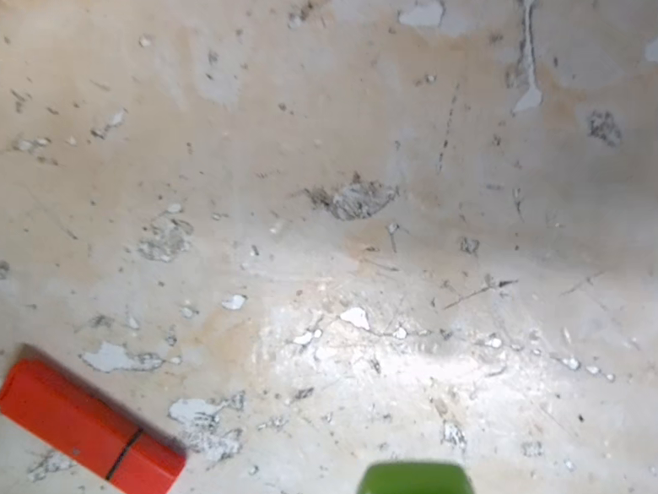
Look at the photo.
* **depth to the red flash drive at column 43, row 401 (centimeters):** 16.3
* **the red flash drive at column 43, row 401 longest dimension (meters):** 0.054
